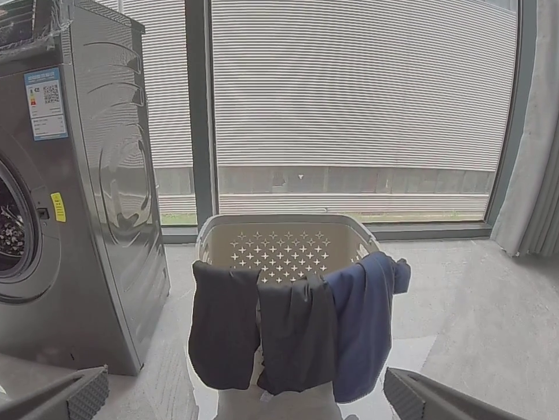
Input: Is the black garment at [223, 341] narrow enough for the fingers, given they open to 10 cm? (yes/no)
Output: no
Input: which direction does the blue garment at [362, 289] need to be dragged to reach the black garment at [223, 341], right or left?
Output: left
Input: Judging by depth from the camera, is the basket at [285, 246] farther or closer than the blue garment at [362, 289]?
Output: farther
